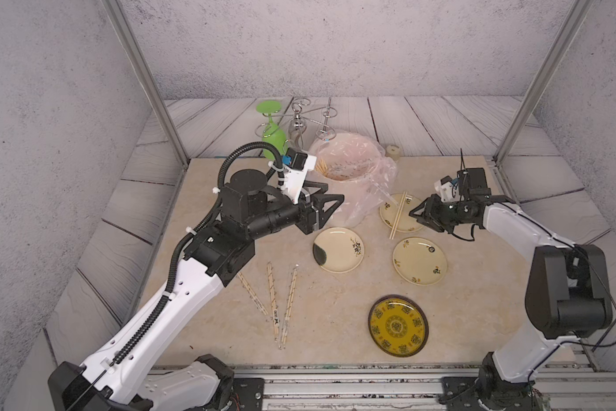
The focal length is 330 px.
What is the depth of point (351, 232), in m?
1.009
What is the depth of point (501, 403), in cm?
68.4
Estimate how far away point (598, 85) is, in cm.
82.5
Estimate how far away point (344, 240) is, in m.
1.001
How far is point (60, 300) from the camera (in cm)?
68.3
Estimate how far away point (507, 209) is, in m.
0.634
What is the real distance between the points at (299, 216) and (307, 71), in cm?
58.2
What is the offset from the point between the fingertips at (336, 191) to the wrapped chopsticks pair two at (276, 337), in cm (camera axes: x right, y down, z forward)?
-14.1, 36.6, 17.2
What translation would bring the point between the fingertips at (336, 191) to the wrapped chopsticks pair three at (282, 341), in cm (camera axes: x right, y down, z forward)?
-12.6, 37.4, 16.6
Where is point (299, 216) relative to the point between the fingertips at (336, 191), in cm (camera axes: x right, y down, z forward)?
-6.8, 4.2, -6.5
